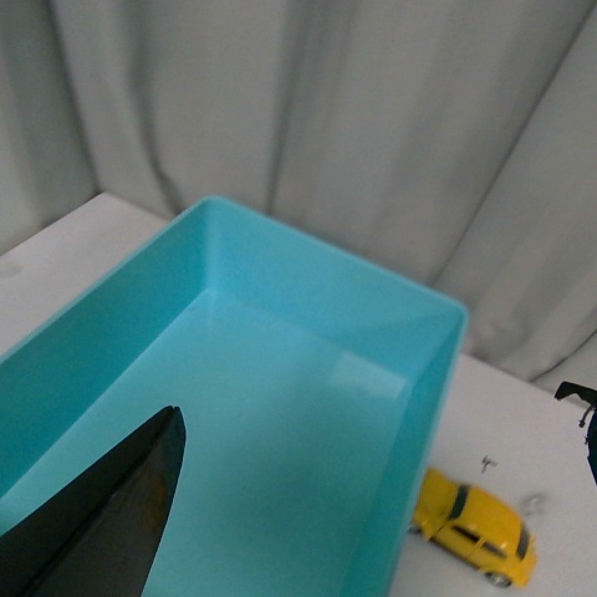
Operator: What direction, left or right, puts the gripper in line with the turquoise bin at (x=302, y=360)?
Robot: I'm going with left.
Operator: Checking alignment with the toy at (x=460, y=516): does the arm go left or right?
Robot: I'd say right.
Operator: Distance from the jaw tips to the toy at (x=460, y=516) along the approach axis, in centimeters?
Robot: 14.3 cm or so.
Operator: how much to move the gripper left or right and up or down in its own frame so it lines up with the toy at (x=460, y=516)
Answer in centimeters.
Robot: Move 8.0 cm to the right and 22.4 cm down.
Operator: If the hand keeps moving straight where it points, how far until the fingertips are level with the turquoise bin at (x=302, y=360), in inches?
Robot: 11.3 in along the approach axis.
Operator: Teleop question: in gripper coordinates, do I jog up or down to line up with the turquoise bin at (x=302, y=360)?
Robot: It's down.
